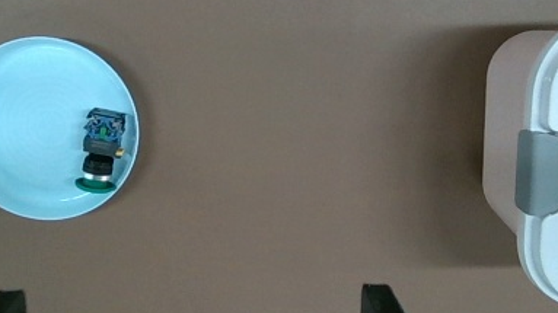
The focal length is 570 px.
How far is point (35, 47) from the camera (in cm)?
55.4
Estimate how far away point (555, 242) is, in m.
0.430
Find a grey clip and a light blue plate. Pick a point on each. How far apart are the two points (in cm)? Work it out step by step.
Grey clip: at (541, 171), depth ~ 42.0 cm
Light blue plate: at (18, 128), depth ~ 56.7 cm
Offset in the image plane ~ 44.8 cm
Depth offset = 56.7 - 42.0 = 14.7 cm
Distance = sqrt(offset in the image plane**2 + depth offset**2) = sqrt(44.8**2 + 14.7**2) = 47.2 cm
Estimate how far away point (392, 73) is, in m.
0.564
